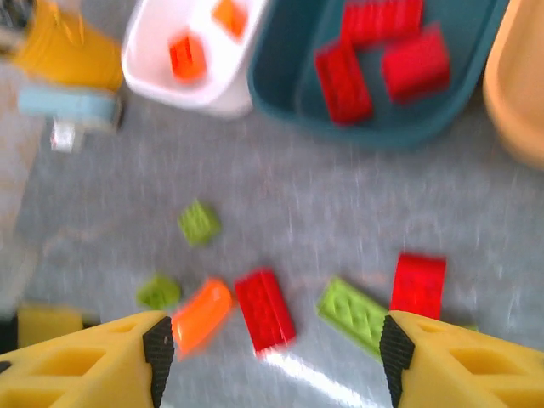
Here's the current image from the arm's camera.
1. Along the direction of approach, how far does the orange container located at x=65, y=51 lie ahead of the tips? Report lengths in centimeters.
Looks like 35.5 centimeters.
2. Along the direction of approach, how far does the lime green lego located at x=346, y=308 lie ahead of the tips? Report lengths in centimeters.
Looks like 12.6 centimeters.
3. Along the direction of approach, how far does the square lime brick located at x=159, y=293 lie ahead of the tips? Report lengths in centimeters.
Looks like 18.8 centimeters.
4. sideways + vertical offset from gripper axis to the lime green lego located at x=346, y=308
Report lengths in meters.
To center the lime green lego located at x=346, y=308 on the tool axis, the gripper moves 0.054 meters to the right and 0.114 meters down.
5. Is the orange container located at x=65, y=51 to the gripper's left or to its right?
From what I can see, left.
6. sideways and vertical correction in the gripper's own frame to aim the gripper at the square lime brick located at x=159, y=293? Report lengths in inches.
Go 4.6 inches to the left and 6.1 inches down.
